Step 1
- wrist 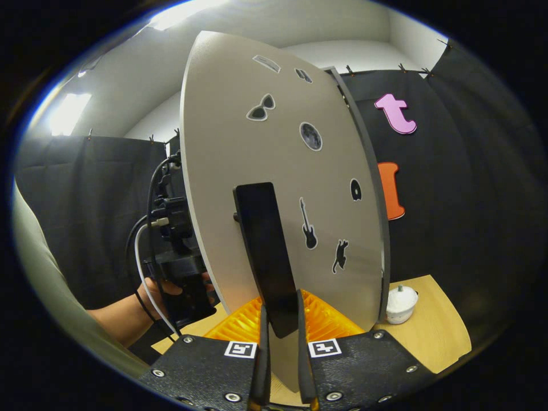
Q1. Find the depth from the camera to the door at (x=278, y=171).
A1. 15.7 centimeters

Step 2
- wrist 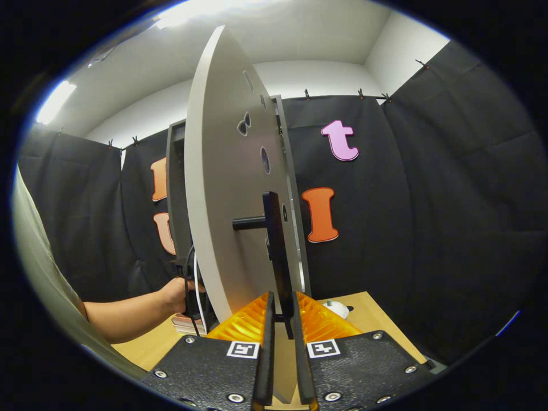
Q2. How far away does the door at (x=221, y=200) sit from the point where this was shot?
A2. 13.4 centimeters

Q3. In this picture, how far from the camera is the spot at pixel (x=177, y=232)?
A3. 50.2 centimeters

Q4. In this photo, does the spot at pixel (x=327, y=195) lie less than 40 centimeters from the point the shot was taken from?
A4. no

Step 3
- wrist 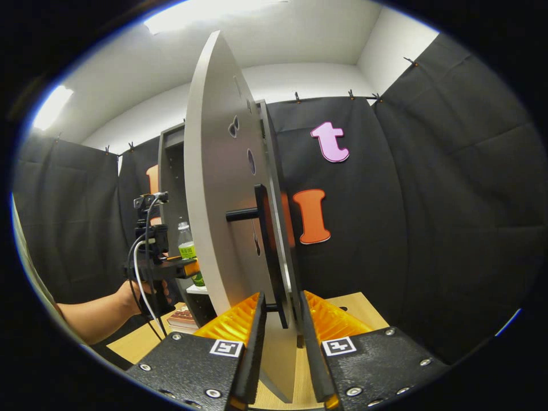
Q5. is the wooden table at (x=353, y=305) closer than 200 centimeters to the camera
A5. yes

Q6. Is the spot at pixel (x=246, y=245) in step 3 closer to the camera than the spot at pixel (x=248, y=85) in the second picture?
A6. yes

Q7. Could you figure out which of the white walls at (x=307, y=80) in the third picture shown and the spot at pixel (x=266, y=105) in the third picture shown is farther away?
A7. the white walls at (x=307, y=80) in the third picture shown

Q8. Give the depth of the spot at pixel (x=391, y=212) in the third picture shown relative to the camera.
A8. 80.1 centimeters

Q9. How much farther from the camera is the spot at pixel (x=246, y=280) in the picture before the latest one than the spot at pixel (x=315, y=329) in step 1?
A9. 6.7 centimeters

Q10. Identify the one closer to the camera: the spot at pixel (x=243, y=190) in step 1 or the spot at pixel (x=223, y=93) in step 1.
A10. the spot at pixel (x=243, y=190) in step 1

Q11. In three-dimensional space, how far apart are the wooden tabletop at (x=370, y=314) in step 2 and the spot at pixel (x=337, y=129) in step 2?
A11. 104.1 centimeters

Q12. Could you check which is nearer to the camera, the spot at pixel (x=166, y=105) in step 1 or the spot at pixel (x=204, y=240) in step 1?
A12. the spot at pixel (x=204, y=240) in step 1

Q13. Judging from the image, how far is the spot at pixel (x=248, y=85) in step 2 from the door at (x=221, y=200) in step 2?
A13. 24.5 centimeters

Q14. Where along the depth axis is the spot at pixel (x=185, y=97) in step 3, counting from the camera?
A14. 115.0 centimeters

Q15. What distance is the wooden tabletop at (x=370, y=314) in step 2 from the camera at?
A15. 58.8 centimeters

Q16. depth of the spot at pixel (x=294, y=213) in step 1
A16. 16.4 centimeters

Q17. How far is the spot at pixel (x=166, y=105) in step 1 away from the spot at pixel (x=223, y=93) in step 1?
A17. 198.3 centimeters

